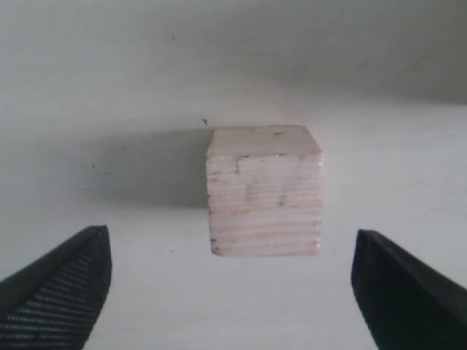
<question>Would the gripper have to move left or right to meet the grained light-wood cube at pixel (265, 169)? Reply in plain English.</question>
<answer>For alignment with the grained light-wood cube at pixel (265, 169), the direction of travel is right.</answer>
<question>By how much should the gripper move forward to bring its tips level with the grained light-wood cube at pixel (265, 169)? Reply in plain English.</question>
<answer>The gripper's remaining advance to be level with the grained light-wood cube at pixel (265, 169) is 4 cm.</answer>
